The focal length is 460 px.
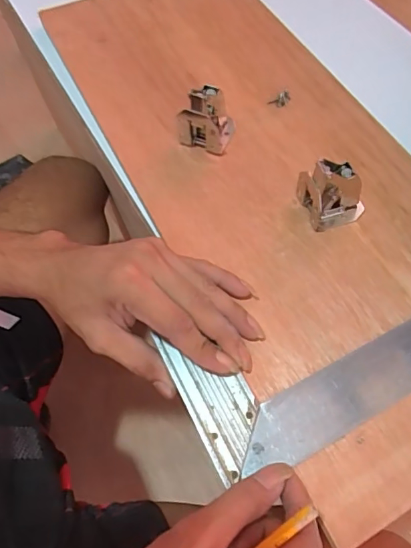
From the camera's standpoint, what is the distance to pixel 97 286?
31.2cm

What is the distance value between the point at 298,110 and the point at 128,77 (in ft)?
0.598

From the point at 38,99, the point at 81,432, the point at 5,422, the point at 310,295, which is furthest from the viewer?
the point at 38,99

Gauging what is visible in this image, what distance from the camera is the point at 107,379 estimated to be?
2.487 ft

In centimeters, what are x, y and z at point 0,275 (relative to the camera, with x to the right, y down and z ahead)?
(-14.6, 0.1, 35.8)

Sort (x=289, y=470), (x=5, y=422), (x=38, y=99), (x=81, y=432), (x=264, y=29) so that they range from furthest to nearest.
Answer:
(x=38, y=99) → (x=81, y=432) → (x=264, y=29) → (x=5, y=422) → (x=289, y=470)

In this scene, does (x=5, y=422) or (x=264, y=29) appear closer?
(x=5, y=422)

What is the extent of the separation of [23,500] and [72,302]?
18.4 cm

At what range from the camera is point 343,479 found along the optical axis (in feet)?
0.928

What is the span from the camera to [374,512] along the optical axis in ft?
0.896

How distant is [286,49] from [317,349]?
0.352 m

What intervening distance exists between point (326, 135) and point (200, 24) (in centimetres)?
21.9

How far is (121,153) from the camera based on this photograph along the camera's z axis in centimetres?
44.3

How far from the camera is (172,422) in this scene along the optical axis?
28.87 inches

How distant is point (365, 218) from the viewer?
0.380 metres

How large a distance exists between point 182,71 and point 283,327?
1.005ft

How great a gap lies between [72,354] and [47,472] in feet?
1.102

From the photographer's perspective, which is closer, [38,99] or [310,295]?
[310,295]

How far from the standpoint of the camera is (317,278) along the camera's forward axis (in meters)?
0.357

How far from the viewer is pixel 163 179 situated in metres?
0.423

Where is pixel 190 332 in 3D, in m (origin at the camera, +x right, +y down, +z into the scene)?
(-0.007, 0.039, 0.307)

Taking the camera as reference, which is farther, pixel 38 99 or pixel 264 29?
pixel 38 99

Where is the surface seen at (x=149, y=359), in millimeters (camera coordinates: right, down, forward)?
(-35, 59, 321)
